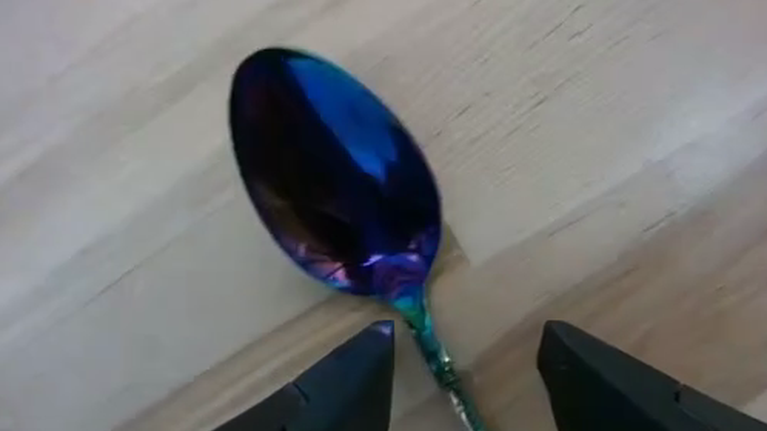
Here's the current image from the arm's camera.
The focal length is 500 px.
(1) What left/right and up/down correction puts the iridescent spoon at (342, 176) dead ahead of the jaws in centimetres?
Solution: 2.8 centimetres left, then 3.7 centimetres up
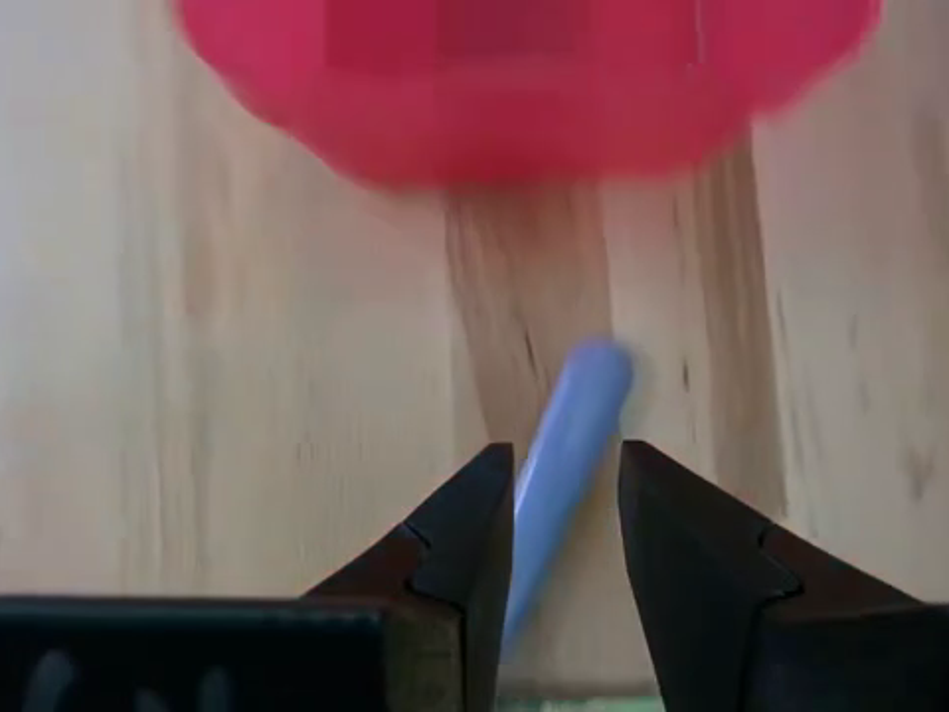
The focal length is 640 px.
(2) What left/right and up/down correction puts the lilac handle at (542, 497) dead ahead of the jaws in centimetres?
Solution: 0.4 centimetres left, then 3.4 centimetres down
